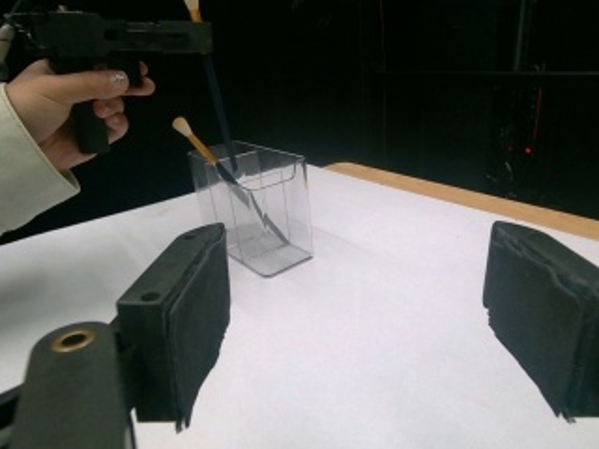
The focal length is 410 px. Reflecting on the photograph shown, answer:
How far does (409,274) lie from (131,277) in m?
0.27

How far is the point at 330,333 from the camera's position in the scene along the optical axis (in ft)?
0.97

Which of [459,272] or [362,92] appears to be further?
[362,92]

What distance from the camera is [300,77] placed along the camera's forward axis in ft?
4.84

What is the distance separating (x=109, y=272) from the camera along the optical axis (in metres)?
0.42

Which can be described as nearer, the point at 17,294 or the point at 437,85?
the point at 17,294

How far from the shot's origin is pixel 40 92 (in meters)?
0.33

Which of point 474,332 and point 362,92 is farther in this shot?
point 362,92

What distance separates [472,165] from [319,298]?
142.0 cm

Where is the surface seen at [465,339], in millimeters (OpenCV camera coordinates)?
(115, 79, 274)

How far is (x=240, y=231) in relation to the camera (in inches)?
15.06

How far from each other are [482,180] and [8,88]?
5.137 ft

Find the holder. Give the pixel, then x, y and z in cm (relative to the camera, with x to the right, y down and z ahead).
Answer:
(257, 212), at (-3.5, -1.0, 35.4)

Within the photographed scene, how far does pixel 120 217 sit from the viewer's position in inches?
22.03

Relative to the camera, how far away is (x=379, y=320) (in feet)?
1.00

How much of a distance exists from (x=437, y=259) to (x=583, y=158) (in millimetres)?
1566

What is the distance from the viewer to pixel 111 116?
14.71 inches

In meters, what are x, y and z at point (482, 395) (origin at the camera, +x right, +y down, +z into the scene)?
(0.106, 0.099, 0.229)
